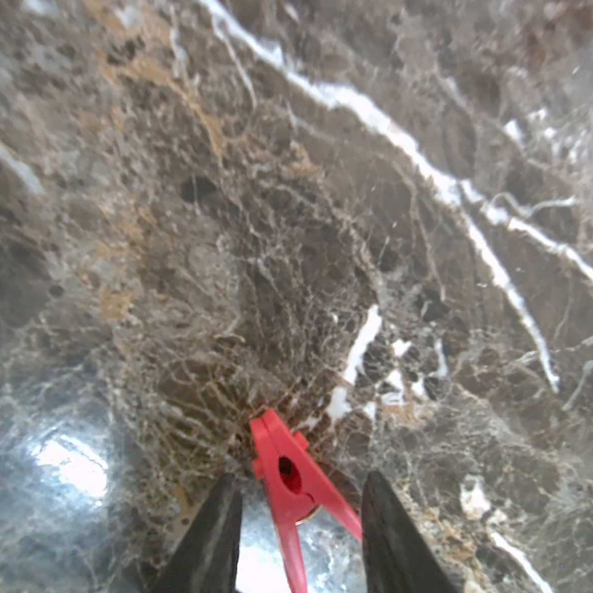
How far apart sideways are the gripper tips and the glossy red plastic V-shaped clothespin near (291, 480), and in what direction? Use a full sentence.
The side-to-side move that centers the gripper on the glossy red plastic V-shaped clothespin near (291, 480) is 3mm left.
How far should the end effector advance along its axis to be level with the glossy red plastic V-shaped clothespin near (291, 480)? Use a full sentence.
Looking down the gripper's axis, the fingertips are behind the glossy red plastic V-shaped clothespin near (291, 480) by 6mm.
